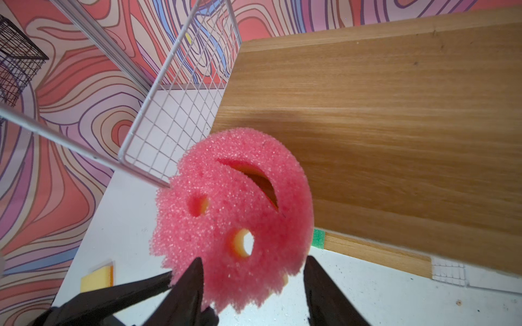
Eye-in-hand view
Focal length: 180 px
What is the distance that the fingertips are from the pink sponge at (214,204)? Around 4.2 cm
